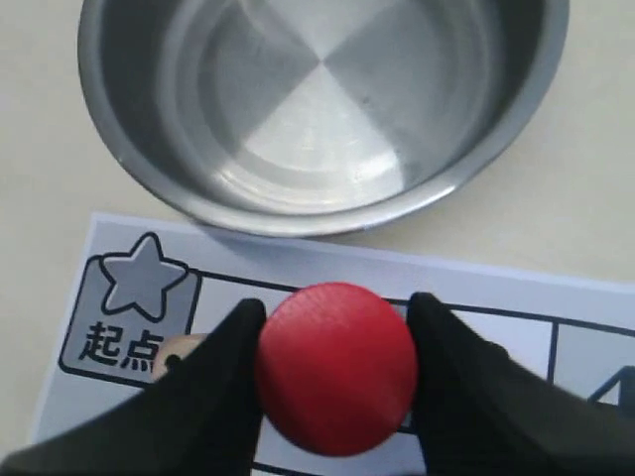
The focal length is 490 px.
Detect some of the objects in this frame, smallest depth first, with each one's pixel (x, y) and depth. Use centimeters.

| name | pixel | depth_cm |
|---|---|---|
| white paper game board | [140, 284] | 20.8 |
| stainless steel bowl | [266, 117] | 21.9 |

